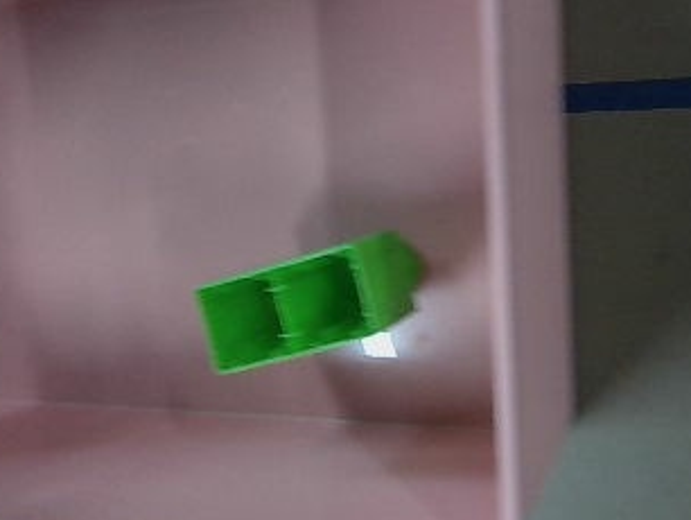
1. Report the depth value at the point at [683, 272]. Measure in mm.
Approximately 353 mm.
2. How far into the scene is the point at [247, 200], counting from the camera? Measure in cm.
Approximately 41.8 cm.
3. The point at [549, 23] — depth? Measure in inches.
Approximately 13.2 in.
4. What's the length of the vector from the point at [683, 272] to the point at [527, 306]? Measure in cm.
Approximately 8.3 cm.
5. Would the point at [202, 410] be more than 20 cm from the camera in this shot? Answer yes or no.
Yes.
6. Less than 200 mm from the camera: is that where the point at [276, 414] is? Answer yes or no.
No.
